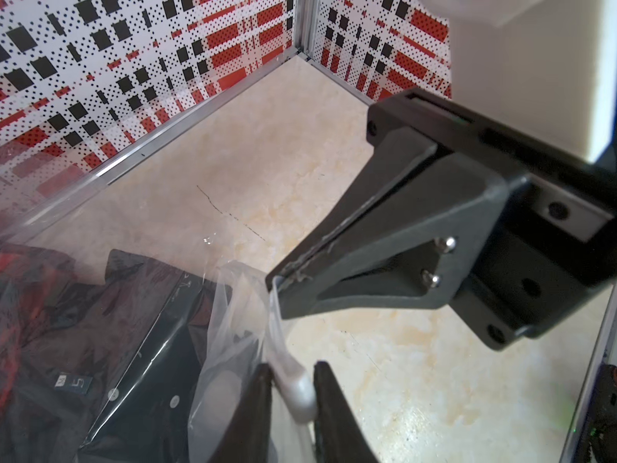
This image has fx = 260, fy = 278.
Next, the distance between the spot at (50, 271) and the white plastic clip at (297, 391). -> roughly 41.9 centimeters
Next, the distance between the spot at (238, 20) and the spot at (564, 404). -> roughly 75.8 centimeters
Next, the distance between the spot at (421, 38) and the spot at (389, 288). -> roughly 52.8 centimeters
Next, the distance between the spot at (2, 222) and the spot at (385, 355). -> roughly 58.9 centimeters
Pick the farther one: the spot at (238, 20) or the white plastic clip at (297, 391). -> the spot at (238, 20)
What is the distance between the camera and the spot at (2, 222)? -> roughly 35.4 centimeters
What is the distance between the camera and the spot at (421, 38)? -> roughly 47.6 centimeters
